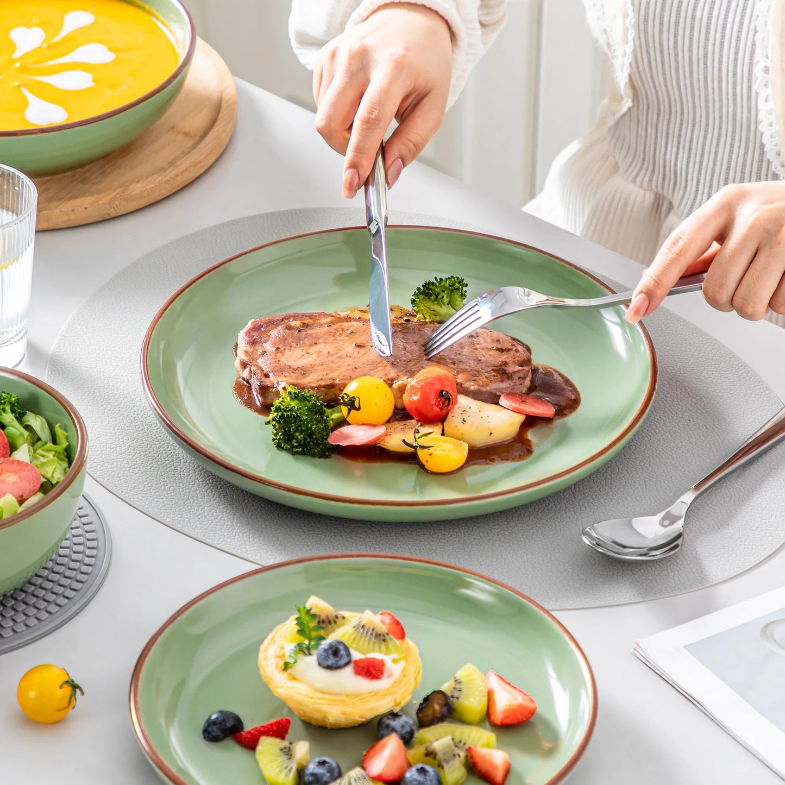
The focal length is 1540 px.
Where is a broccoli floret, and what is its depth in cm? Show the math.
Location: (306, 421)
Edge pixels: (272, 428), (359, 407)
Size in the image = sqrt((359 - 272)^2 + (428 - 407)^2) = 89 px
Physical size ≈ 4.4 cm
Depth = focal length * physical size / size in the image = 1540 * 4.4 / 89 = 76.1 cm
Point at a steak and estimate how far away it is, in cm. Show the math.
Location: (355, 357)
Edge pixels: (237, 350), (529, 364)
Size in the image = sqrt((529 - 237)^2 + (364 - 350)^2) = 292 px
Physical size ≈ 15.7 cm
Depth = focal length * physical size / size in the image = 1540 * 15.7 / 292 = 82.8 cm
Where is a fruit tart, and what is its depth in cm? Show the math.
Location: (340, 664)
Edge pixels: (260, 656), (420, 672)
Size in the image = sqrt((420 - 260)^2 + (672 - 656)^2) = 161 px
Physical size ≈ 6.5 cm
Depth = focal length * physical size / size in the image = 1540 * 6.5 / 161 = 62.2 cm
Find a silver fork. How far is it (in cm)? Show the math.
Location: (521, 303)
Edge pixels: (427, 340), (705, 275)
Size in the image = sqrt((705 - 427)^2 + (340 - 275)^2) = 285 px
Physical size ≈ 15.2 cm
Depth = focal length * physical size / size in the image = 1540 * 15.2 / 285 = 82.1 cm
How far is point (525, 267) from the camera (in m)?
0.904
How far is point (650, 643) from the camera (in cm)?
67.5
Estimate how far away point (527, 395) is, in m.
0.813
